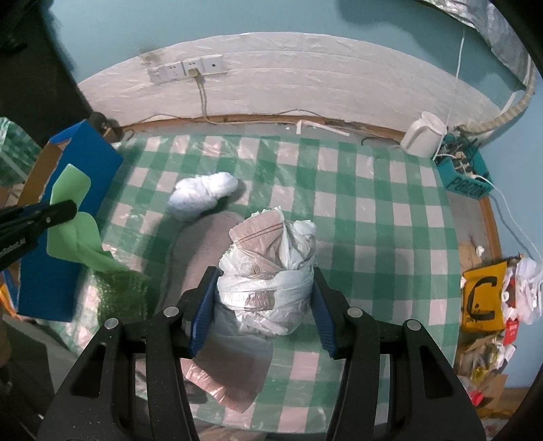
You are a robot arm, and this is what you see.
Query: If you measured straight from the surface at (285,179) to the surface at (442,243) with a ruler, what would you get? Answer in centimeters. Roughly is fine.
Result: 26 cm
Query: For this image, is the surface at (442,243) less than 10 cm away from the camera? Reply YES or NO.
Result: NO
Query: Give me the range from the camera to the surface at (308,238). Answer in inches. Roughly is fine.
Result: 4 in
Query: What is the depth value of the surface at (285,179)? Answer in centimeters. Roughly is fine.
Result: 29 cm
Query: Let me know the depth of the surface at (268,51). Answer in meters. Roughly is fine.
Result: 0.55 m
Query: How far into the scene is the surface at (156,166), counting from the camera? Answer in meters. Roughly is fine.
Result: 0.30 m
